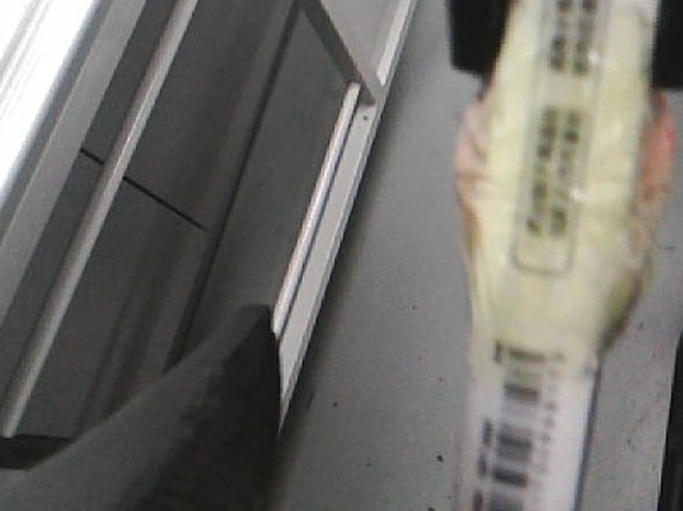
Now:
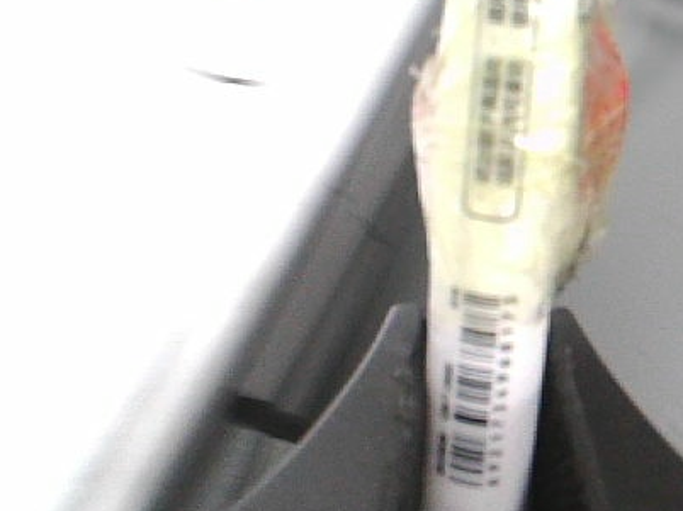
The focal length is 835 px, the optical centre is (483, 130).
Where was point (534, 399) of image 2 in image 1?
moved
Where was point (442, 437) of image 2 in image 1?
moved
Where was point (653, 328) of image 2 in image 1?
hidden
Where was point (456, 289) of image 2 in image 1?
moved
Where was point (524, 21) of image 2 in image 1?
moved
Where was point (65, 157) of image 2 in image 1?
out of view
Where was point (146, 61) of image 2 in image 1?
out of view
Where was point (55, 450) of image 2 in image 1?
out of view
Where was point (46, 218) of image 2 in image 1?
out of view
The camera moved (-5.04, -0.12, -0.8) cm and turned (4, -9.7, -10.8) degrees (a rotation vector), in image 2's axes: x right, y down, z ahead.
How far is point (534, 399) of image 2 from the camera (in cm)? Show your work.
Same point in image 1: it moved, so can't triangulate
Depth by eye ≈ 9.4 cm
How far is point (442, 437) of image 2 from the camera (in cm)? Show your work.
Same point in image 1: it moved, so can't triangulate
Depth by eye ≈ 9.3 cm
